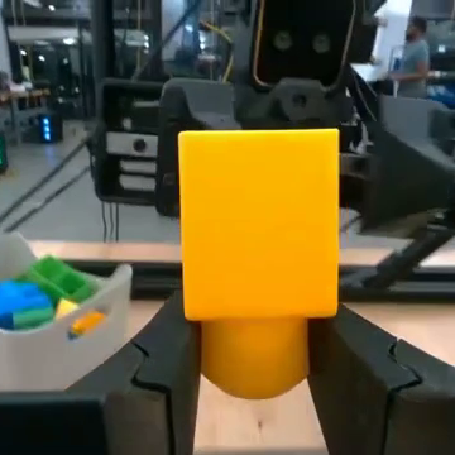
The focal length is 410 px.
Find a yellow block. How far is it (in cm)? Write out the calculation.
Location: (259, 176)
Opposite edges: (258, 131), (262, 397)
Apparent size = √((262 - 258)² + (397 - 131)²) = 266 px
Physical size ≈ 5.9 cm
Distance = focal length × physical size / apparent size = 410 × 5.9 / 266 = 9.1 cm
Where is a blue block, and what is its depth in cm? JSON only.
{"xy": [6, 297], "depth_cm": 36.6}
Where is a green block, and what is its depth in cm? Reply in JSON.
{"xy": [62, 283], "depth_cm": 40.7}
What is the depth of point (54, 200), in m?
3.719
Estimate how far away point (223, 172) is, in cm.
8.4
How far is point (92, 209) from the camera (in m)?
3.503
